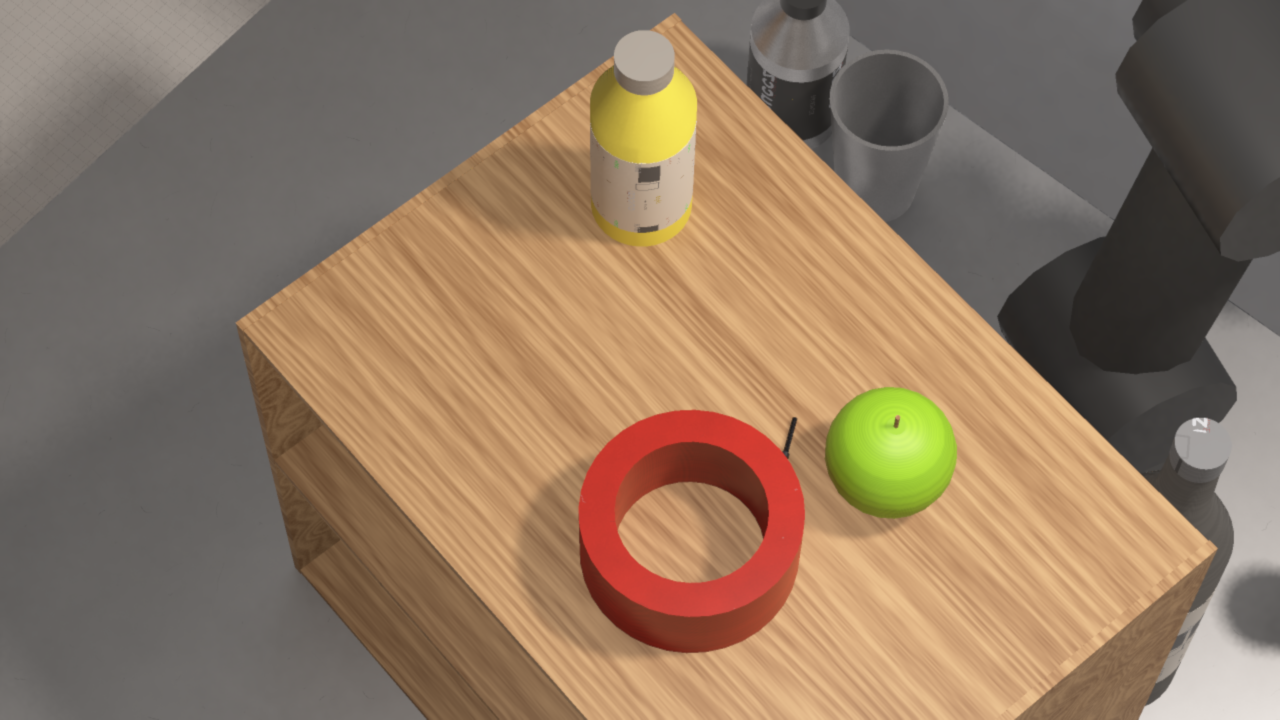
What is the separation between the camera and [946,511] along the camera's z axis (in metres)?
1.497

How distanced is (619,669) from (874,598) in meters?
0.134

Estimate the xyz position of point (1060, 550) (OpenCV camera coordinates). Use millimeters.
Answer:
(213, 97, 1488)

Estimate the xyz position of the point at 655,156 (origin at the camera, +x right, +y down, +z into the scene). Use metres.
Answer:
(0.008, -0.103, 1.485)

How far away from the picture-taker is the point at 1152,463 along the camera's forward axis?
5.767 feet

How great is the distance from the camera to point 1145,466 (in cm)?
175.7

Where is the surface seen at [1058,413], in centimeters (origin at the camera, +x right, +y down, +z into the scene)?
(21.7, 2.8, 152.4)

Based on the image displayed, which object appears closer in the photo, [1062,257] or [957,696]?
[957,696]

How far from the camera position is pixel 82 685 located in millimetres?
1796

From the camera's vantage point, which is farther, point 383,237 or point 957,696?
point 383,237

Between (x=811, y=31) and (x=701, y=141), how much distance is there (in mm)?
299

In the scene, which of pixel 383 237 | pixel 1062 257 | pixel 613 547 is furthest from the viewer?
pixel 1062 257

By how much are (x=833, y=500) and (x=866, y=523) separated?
0.021m

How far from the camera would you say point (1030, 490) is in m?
1.503

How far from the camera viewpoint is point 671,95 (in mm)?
1467

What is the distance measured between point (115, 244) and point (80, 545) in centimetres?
21.6

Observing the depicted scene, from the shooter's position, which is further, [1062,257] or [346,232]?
[346,232]

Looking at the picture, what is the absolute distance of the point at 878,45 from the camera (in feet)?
7.233

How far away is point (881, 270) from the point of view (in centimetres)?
156.1

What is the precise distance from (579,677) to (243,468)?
474mm

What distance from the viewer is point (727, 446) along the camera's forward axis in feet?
4.790

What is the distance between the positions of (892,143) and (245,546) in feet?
1.652

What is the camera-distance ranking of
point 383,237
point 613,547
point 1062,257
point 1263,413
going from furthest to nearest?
point 1263,413 > point 1062,257 > point 383,237 > point 613,547
